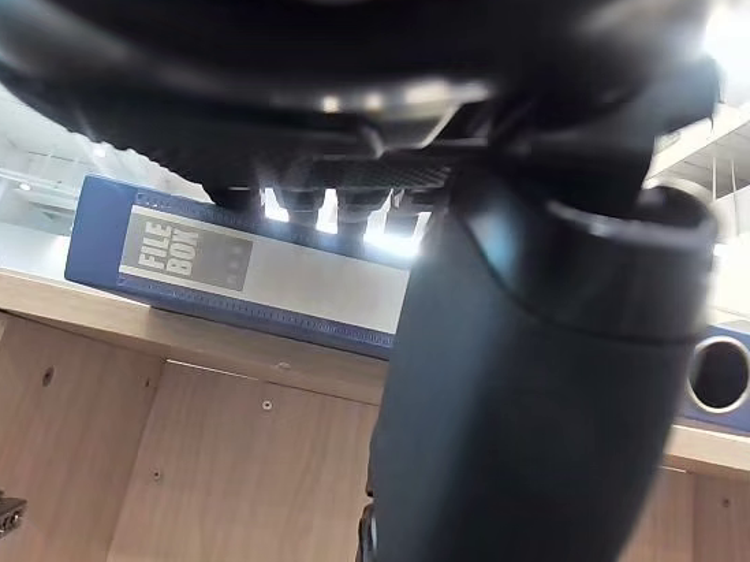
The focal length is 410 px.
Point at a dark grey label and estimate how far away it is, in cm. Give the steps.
Position in the image: (168, 248)
Edges: (126, 238), (247, 265)
Size in the image = √((247 − 126)² + (265 − 238)²) = 124 px
Physical size ≈ 4.5 cm
Distance = focal length × physical size / size in the image = 410 × 4.5 / 124 = 14.9 cm
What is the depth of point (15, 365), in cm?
20.6
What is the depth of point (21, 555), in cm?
24.7
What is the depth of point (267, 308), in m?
0.144
